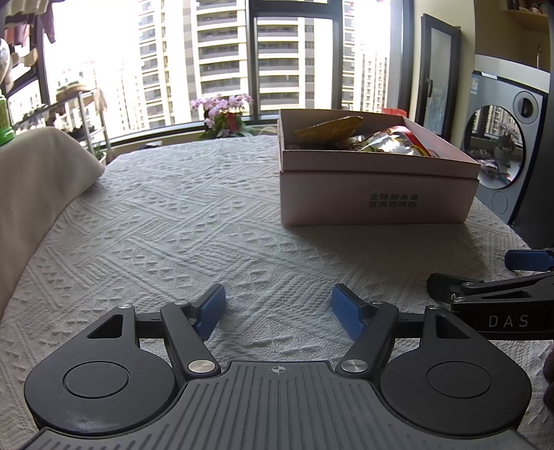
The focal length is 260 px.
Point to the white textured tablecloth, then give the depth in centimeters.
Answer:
(194,222), 23.0 centimeters

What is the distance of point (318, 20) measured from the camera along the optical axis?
1.535 metres

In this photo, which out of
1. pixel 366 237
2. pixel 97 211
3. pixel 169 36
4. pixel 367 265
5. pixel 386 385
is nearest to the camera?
pixel 386 385

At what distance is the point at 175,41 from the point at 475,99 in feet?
7.189

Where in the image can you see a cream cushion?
(38, 187)

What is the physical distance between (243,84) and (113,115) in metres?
1.146

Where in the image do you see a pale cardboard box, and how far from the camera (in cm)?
[377,194], 20.2 cm

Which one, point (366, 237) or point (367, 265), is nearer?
point (367, 265)

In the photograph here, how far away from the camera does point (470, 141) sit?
4.304 ft

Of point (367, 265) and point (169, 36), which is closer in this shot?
point (367, 265)

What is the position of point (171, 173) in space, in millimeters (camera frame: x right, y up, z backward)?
(-142, 74, -322)

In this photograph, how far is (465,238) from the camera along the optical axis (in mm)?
202

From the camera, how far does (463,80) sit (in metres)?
1.176

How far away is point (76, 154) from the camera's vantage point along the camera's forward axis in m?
0.240

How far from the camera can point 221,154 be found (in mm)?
371

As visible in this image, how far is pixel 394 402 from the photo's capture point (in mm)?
45

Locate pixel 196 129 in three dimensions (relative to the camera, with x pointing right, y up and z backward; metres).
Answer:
(-0.629, 0.769, -1.852)

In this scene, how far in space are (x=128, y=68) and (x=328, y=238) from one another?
226.7 centimetres

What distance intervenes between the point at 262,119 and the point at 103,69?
1.470 m

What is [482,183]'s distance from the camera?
1.224 m
